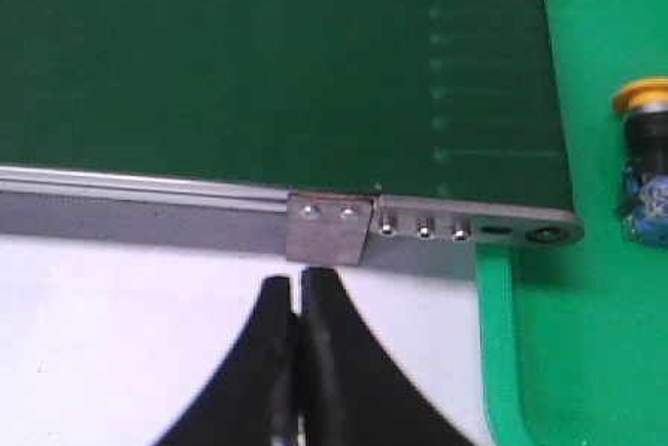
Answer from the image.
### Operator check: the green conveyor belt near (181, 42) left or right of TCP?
Left, no doubt.

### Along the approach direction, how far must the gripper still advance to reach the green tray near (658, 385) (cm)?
The green tray near (658, 385) is 14.8 centimeters ahead.

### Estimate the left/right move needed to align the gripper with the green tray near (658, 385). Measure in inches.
5.8 inches right, approximately.

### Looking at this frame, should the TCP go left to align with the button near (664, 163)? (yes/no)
no

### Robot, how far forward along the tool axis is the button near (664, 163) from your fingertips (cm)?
19.3 centimeters forward.

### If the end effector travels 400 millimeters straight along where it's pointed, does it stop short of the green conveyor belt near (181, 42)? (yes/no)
no

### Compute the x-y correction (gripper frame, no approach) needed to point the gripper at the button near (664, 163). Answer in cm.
Shift 15.9 centimeters right and 5.4 centimeters down.

